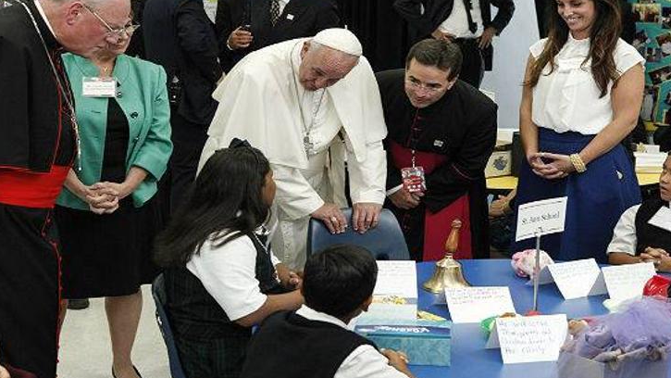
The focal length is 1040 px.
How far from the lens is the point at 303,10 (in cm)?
647

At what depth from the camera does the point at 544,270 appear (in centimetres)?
355

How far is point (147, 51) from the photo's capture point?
6590 millimetres

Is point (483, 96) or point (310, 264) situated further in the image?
point (483, 96)

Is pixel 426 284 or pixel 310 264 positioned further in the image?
pixel 426 284

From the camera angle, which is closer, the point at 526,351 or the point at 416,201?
the point at 526,351

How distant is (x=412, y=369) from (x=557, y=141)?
1.94 meters

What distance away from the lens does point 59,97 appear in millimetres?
3176

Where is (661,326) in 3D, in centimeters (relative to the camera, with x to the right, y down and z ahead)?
(80, 34, 254)

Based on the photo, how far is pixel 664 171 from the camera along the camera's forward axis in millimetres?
4199

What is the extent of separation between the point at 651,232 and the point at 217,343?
185cm

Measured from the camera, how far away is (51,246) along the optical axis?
3297 mm

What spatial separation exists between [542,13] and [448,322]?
19.5ft

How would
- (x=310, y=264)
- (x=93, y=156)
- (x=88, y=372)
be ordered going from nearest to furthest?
(x=310, y=264)
(x=93, y=156)
(x=88, y=372)

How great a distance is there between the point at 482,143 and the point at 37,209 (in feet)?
6.80

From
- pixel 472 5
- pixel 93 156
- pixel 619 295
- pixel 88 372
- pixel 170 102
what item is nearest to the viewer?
pixel 619 295

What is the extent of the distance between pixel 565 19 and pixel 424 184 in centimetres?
92

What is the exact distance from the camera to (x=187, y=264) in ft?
10.4

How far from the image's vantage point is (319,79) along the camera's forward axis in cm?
403

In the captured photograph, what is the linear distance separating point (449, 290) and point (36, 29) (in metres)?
1.50

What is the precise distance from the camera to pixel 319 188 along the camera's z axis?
14.7ft

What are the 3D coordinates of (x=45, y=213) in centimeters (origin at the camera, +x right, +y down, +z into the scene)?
(-91, 8, 328)

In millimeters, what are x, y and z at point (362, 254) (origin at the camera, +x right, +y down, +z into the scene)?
(70, 170, 2709)
